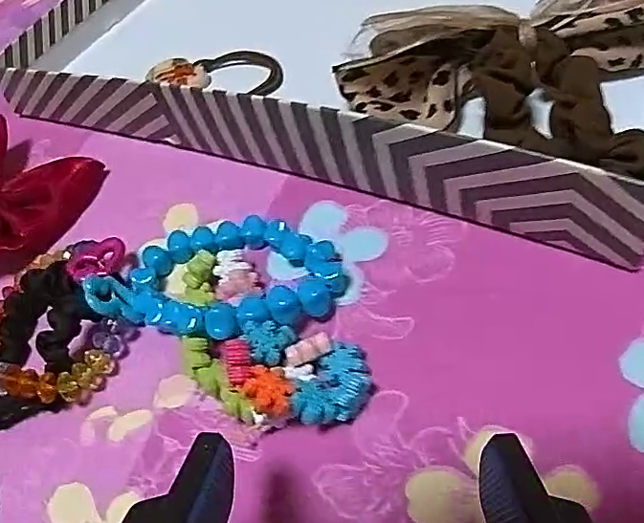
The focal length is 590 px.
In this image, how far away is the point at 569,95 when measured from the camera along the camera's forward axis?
18.6 cm

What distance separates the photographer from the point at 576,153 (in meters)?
0.169

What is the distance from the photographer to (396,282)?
0.179 metres

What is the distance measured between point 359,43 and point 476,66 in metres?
0.076

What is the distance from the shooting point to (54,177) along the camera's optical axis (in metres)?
0.235

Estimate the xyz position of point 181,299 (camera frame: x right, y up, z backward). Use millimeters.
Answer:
(-46, -12, -188)

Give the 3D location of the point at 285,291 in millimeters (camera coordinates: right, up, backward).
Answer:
(-10, -8, -167)

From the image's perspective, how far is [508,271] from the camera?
0.173 metres

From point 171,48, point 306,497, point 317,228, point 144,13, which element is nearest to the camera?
point 306,497

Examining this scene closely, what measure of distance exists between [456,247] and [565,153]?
0.046m

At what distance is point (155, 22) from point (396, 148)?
0.231m

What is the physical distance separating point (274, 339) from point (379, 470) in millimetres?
44

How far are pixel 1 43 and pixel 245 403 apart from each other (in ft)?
1.290

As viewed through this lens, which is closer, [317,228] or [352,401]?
[352,401]

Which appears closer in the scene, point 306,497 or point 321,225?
point 306,497

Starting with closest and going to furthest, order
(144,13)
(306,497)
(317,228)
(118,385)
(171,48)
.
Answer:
1. (306,497)
2. (118,385)
3. (317,228)
4. (171,48)
5. (144,13)

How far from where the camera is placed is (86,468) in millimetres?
160

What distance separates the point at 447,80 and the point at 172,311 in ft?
0.425

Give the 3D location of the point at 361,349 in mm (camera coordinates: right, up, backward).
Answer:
(11, -24, -161)

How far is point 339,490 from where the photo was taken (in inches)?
5.58

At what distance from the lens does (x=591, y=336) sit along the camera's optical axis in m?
0.153

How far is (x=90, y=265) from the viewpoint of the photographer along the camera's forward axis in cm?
19.1

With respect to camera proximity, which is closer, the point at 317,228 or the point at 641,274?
the point at 641,274
